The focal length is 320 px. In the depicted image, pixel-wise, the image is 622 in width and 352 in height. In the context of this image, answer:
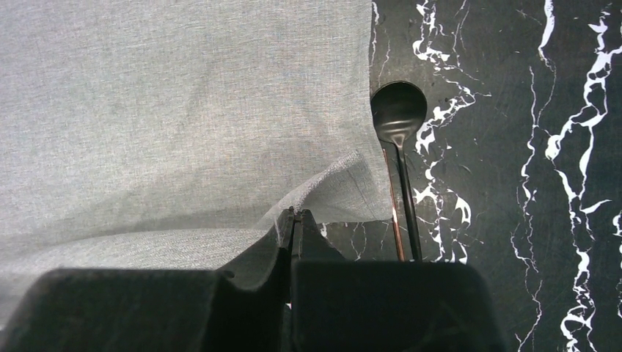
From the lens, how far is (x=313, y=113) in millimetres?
279

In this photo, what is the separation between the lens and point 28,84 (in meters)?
0.30

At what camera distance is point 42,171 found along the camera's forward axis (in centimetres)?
31.9

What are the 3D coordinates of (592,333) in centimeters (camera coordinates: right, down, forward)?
(26.0, 14.3, 29.2)

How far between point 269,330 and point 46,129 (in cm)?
36.4

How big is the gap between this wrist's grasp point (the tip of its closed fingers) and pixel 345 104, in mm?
150

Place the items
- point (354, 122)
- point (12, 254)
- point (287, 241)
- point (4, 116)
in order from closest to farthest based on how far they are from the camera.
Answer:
point (287, 241) → point (354, 122) → point (4, 116) → point (12, 254)

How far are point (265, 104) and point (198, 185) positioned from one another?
0.10 m

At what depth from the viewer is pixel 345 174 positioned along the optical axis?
0.26 m

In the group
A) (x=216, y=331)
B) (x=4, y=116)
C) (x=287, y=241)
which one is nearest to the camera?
(x=216, y=331)

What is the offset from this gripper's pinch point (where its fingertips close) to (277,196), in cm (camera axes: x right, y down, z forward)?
(-2.4, -0.2, 14.7)

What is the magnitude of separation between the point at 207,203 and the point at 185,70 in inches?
4.89

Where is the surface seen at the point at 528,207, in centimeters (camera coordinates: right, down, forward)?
(19.1, 2.5, 27.7)

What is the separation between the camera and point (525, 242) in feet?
0.93

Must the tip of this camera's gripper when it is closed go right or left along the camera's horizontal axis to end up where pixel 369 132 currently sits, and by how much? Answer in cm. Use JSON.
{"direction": "right", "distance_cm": 5.6}

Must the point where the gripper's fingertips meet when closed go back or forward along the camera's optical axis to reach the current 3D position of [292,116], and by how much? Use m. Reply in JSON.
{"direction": "forward", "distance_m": 0.132}

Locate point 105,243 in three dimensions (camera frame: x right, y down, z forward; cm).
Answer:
(-20.7, 6.4, 31.6)

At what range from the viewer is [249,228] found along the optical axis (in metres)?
0.30

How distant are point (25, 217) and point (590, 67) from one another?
1.793 feet

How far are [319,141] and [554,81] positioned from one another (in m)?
0.20

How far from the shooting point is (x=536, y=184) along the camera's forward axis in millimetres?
273

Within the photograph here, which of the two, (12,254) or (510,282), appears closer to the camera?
(510,282)

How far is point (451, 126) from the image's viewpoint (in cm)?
27.2

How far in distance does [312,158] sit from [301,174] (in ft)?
0.06

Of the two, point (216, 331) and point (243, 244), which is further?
point (243, 244)

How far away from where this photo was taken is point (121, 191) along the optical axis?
314 millimetres
